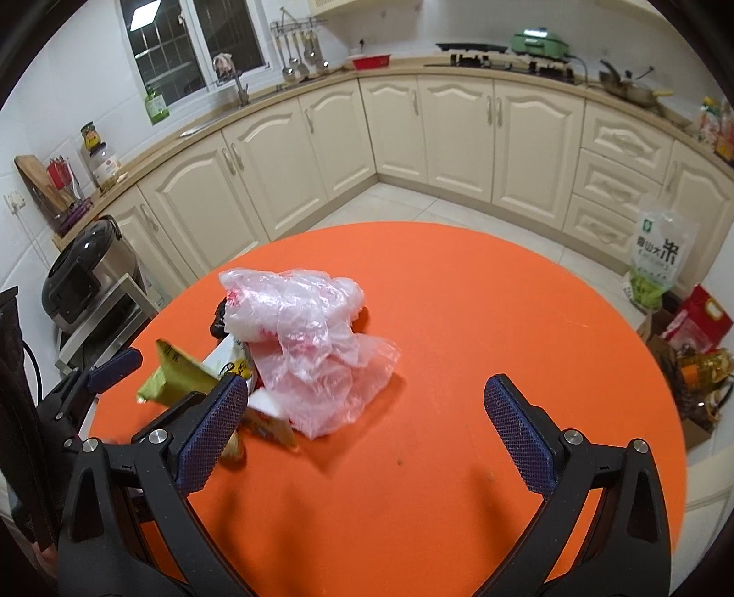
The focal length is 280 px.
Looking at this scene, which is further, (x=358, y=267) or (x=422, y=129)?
(x=422, y=129)

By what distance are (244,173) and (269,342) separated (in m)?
1.22

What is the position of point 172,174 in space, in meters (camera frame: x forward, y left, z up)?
(0.869, 0.774, 0.496)

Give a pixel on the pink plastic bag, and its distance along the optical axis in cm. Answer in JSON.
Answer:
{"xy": [312, 340], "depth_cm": 15.5}

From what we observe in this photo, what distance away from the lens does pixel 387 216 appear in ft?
4.92

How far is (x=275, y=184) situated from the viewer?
1266mm

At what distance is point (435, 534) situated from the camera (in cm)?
11.1

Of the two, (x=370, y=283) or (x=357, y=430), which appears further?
(x=370, y=283)

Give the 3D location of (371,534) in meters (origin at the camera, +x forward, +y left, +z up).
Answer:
(0.117, -0.004, -0.133)

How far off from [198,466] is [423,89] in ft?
4.97

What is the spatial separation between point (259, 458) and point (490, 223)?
1.45 m

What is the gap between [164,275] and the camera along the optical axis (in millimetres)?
1017

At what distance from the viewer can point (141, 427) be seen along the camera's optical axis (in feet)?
0.58

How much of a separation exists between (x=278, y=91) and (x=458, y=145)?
1.03m

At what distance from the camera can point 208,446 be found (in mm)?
73

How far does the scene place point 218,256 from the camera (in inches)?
47.14

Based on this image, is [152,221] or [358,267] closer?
[358,267]

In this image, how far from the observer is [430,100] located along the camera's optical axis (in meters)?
1.11
